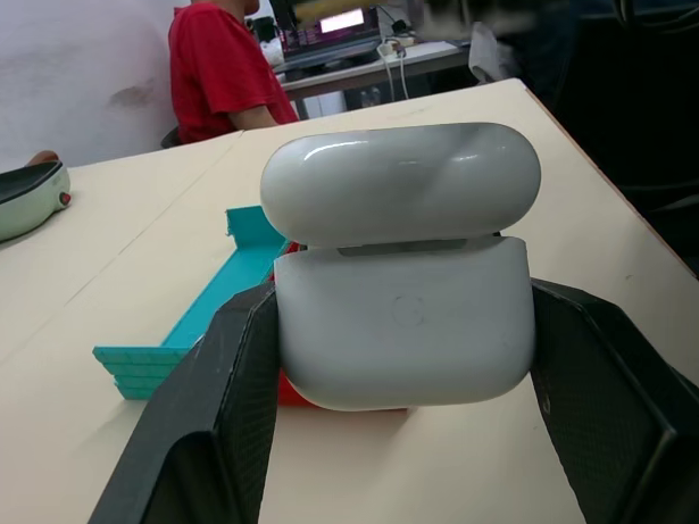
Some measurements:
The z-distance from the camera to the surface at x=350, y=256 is 8.7 cm.
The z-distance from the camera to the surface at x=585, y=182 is 32.2 cm.
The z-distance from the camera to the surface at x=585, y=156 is 36.1 cm.
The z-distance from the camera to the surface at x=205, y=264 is 35.2 cm.
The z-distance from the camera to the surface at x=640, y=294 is 21.4 cm.
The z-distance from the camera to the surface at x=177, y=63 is 104.6 cm.
